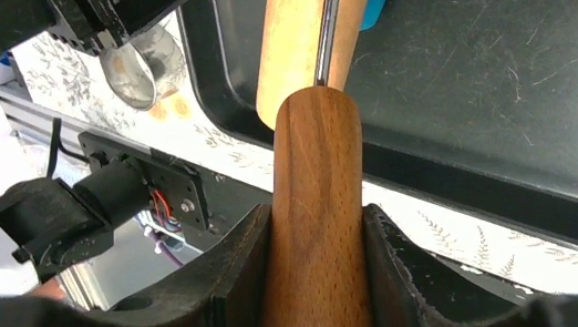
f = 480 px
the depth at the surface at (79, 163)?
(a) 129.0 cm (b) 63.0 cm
b
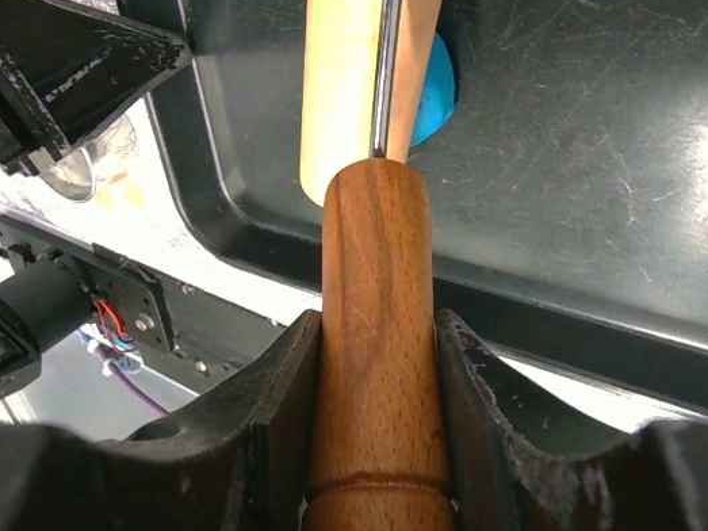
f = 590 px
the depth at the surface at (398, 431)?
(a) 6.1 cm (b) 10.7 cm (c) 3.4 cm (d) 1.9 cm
b
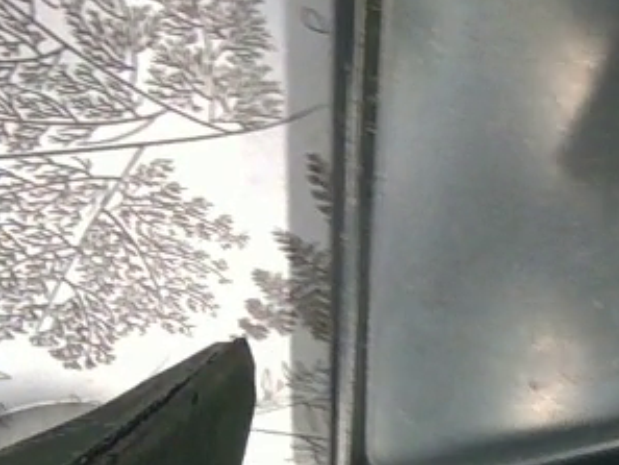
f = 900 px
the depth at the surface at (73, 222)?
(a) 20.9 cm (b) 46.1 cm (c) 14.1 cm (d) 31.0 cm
a
